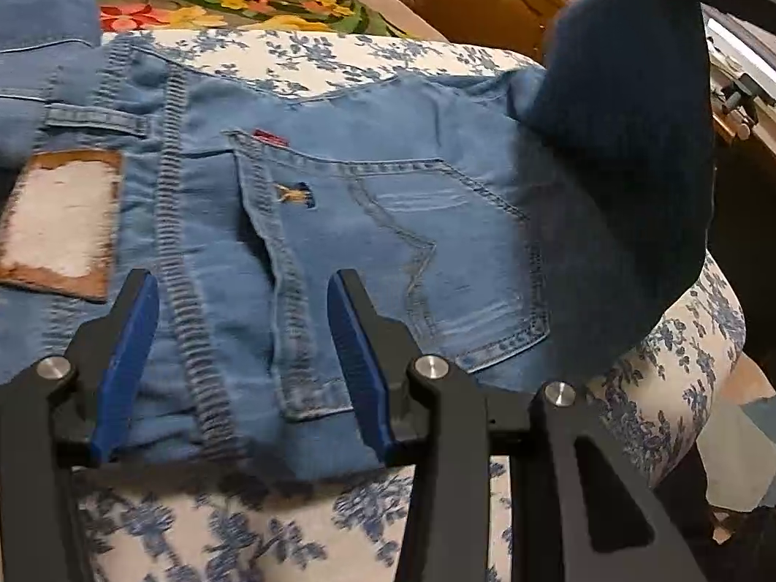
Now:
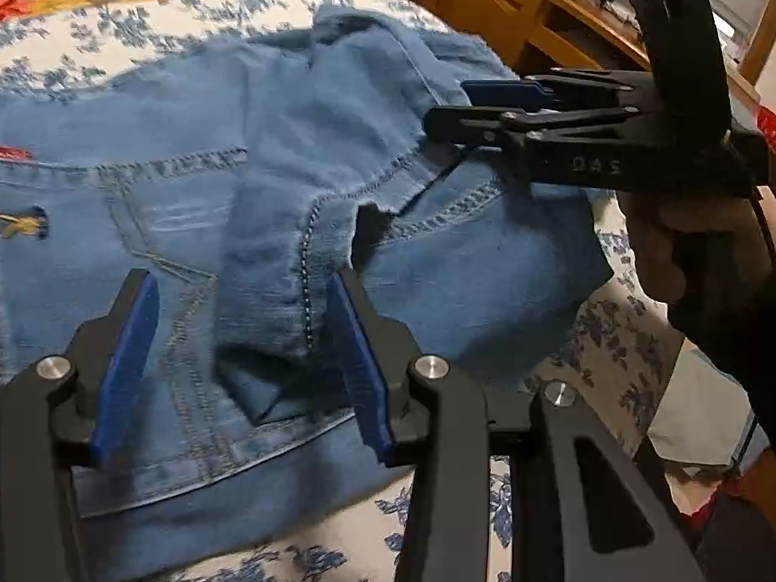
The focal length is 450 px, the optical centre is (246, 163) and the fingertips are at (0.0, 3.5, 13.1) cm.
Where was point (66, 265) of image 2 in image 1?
[328, 229]
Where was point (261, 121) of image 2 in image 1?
[452, 142]
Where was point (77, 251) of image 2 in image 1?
[336, 220]
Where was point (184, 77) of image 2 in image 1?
[385, 102]
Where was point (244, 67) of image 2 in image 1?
[432, 101]
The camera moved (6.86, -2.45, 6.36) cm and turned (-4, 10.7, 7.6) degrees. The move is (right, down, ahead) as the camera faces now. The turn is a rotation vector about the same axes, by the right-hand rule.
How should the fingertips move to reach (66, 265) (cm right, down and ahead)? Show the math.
In image 1: (328, 229)
Lens distortion: too large to triangulate
Depth ~ 14.9 cm
Right of the camera ~ -6.4 cm
Down from the camera ~ 3.6 cm
From the fingertips = (right, down, depth) - fingertips = (-6.4, 3.6, 14.9) - (0.0, 3.5, 13.1) = (-6.4, 0.1, 1.8) cm
Between the fingers? no
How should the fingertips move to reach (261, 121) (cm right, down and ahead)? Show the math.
In image 1: (452, 142)
Lens distortion: too large to triangulate
Depth ~ 22.1 cm
Right of the camera = (x - centre x) * depth / focal length = (261 - 246) * 22.1 / 450 = 0.7 cm
Down from the camera = (y - centre y) * depth / focal length = (121 - 163) * 22.1 / 450 = -2.1 cm
From the fingertips = (right, down, depth) - fingertips = (0.7, -2.1, 22.1) - (0.0, 3.5, 13.1) = (0.7, -5.6, 9.0) cm
Between the fingers? no
